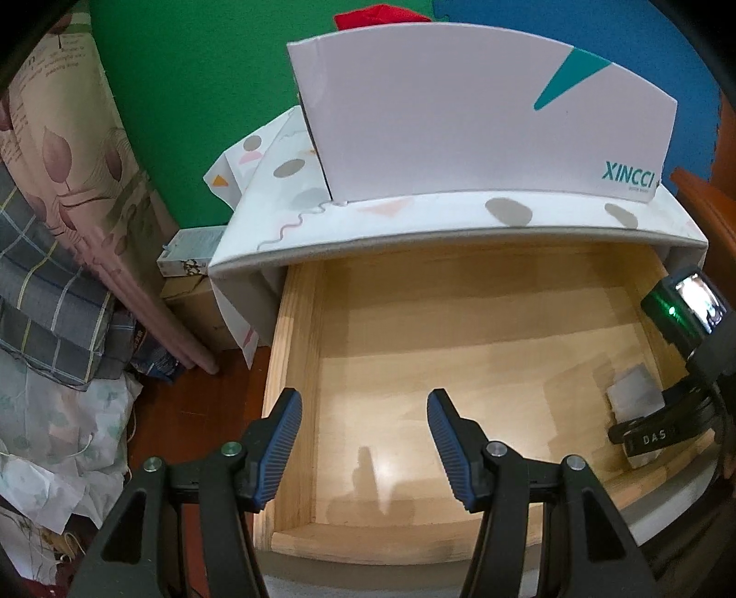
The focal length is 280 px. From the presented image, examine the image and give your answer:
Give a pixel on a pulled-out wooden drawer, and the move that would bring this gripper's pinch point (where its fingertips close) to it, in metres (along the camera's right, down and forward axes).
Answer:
(294, 350), offset (-0.054, -0.008, 0.085)

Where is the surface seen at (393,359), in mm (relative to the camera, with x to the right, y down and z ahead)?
(28, 40, 262)

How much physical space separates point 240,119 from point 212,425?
2.213ft

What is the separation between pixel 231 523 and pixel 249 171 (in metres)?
0.438

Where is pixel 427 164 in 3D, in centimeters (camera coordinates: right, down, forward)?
(3.9, -9.4, 15.4)

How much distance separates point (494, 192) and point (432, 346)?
152 mm

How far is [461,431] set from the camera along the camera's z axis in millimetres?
84

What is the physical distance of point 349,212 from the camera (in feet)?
0.566

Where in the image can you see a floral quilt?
(79, 151)

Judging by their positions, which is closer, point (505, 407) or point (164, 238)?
point (505, 407)

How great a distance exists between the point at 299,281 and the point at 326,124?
140mm

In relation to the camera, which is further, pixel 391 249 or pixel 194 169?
pixel 194 169

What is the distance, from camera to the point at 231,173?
378 mm

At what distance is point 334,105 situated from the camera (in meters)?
0.123

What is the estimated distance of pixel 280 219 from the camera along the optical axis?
0.600 ft

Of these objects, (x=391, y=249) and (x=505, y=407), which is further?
(x=505, y=407)

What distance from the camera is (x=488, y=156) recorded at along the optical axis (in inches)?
5.66

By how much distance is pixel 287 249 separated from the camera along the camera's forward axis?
0.542 feet

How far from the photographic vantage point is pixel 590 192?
5.85 inches
